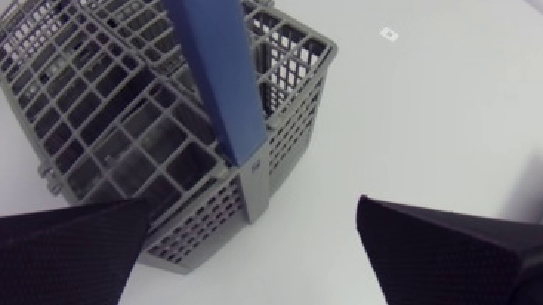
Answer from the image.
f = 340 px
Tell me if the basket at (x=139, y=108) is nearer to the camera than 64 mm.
nope
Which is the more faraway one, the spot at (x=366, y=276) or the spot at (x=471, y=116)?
spot at (x=471, y=116)
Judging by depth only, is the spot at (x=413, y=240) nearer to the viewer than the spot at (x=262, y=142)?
yep
